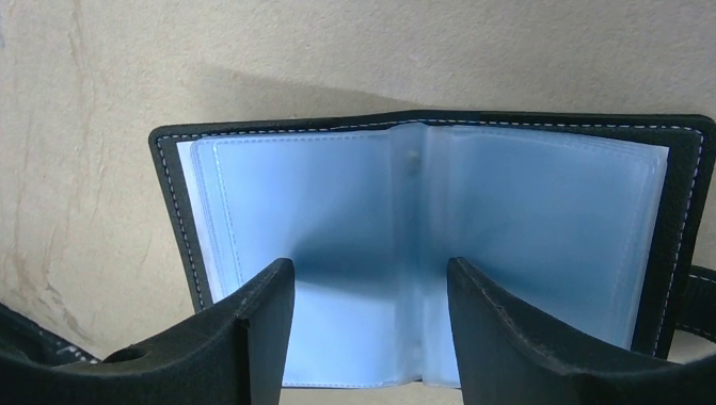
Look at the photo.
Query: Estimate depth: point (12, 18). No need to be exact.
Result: 0.20 metres.
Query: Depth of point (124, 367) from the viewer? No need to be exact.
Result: 0.06 metres.
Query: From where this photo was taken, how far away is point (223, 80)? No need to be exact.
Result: 0.16 metres.
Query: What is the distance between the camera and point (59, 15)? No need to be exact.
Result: 0.18 metres.
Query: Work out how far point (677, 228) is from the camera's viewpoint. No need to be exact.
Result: 0.12 metres.
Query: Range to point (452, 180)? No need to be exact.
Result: 0.13 metres.
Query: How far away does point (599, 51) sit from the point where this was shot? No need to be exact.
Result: 0.12 metres.
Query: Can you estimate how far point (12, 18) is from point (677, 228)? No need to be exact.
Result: 0.25 metres.
